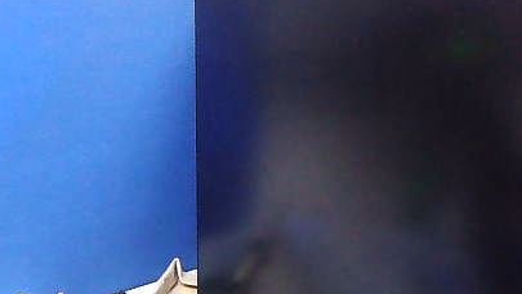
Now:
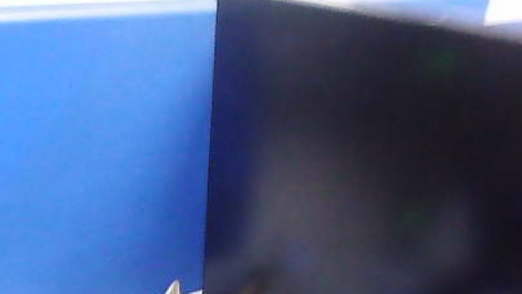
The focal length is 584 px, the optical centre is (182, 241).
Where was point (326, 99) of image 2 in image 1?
[318, 51]
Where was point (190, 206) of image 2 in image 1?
[186, 180]
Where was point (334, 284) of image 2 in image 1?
[333, 252]
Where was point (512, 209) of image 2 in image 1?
out of view
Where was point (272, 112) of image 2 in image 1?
[262, 70]
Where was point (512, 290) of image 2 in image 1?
out of view
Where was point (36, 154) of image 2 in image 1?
[22, 129]
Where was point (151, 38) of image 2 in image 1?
[137, 1]
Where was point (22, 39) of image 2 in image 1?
out of view
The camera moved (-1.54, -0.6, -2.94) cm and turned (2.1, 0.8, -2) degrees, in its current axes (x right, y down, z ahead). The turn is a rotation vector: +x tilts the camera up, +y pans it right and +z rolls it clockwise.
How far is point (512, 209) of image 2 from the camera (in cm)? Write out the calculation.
Same point in image 1: out of view, so can't triangulate
Estimated depth ≈ 33.6 cm
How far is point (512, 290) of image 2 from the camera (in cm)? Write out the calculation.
Same point in image 1: out of view, so can't triangulate
Estimated depth ≈ 35.1 cm
